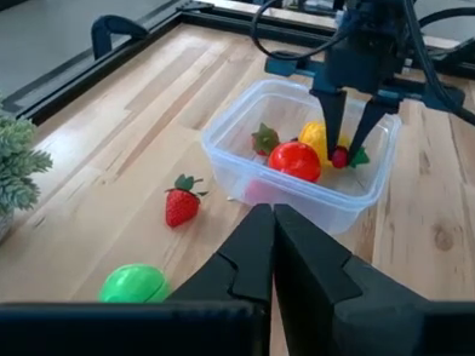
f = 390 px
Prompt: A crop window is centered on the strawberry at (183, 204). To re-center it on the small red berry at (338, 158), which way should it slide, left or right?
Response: right

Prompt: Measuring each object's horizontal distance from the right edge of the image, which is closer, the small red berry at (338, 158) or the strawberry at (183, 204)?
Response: the small red berry

